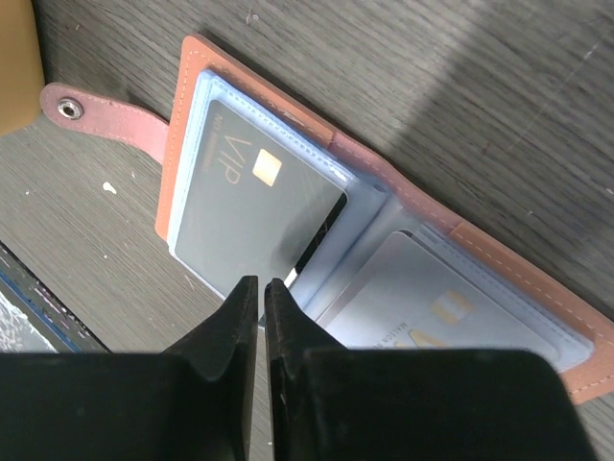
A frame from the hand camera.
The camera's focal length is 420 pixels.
Operator: To widen the gap between the snap strap located at (110, 112) and the black card located at (249, 206) by nudging only the black card located at (249, 206), which side of the black card located at (249, 206) do you touch, left or right, in the camera's view?
Robot: left
Operator: To shrink the gap between the pale card located at (433, 307) and the snap strap located at (110, 112), which way in the picture should the pale card located at (433, 307) be slid, left or right?
Robot: left
Operator: Which of the pale card located at (433, 307) or the black card located at (249, 206) survives longer if the picture is cropped upward from its bottom?
Robot: the black card
Operator: Pushing the pale card located at (433, 307) in a straight line until it touches the black card located at (249, 206): which way does the pale card located at (433, 307) travel in the camera's view, right or left?
Robot: left
